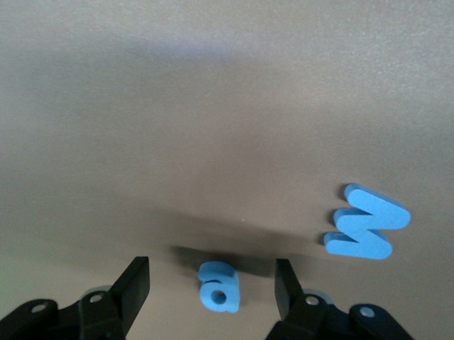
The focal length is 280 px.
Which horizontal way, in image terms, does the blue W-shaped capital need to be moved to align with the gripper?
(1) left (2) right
1
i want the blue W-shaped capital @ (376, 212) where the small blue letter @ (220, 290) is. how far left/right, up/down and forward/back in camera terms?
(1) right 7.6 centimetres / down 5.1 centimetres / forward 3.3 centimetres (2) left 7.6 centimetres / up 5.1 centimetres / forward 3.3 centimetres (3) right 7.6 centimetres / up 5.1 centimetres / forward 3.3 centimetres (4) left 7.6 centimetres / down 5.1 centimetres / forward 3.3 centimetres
4
